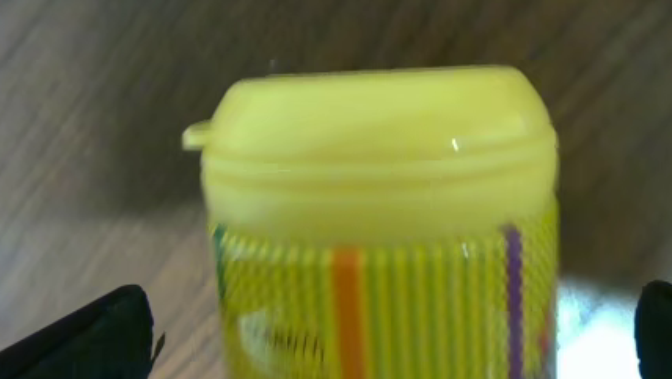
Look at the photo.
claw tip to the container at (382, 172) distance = 4 cm
